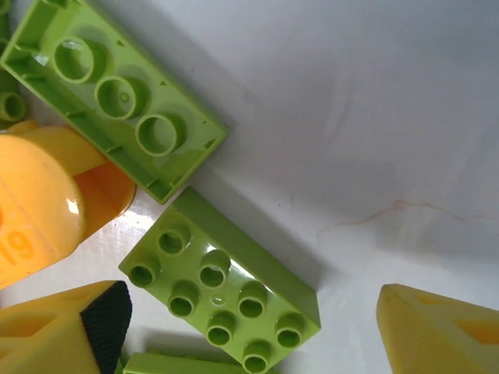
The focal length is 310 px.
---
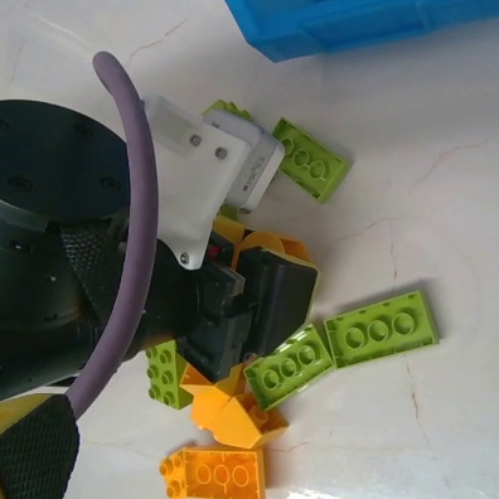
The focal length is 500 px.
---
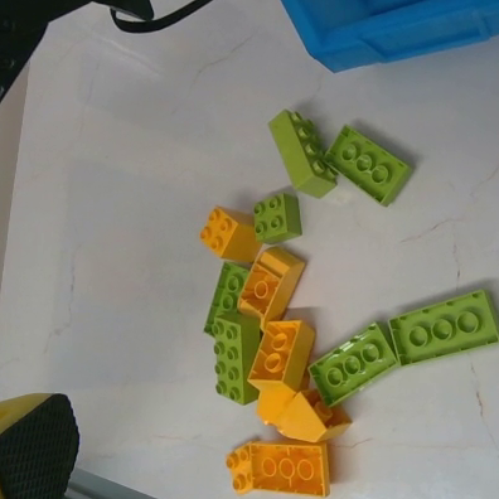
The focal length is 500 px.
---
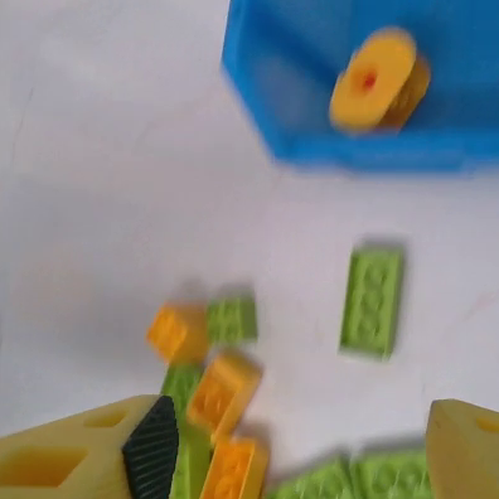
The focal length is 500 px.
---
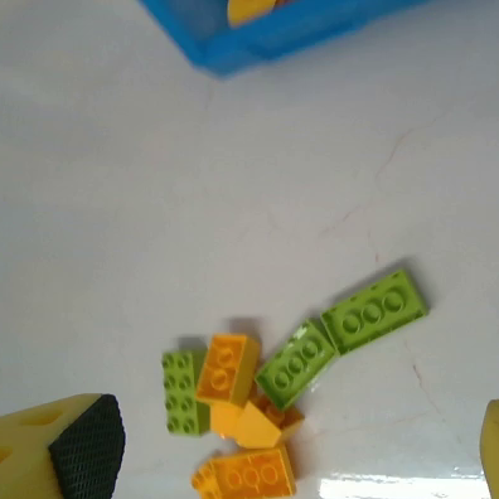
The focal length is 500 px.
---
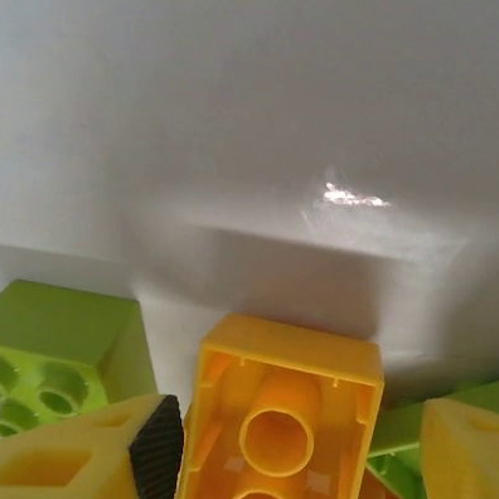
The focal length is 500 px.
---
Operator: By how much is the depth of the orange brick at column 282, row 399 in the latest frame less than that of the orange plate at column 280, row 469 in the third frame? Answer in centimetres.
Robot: 25.6
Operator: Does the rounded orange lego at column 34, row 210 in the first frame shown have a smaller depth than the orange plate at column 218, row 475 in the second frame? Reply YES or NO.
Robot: YES.
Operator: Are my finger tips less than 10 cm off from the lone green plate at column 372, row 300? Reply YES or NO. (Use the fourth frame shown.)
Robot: NO.
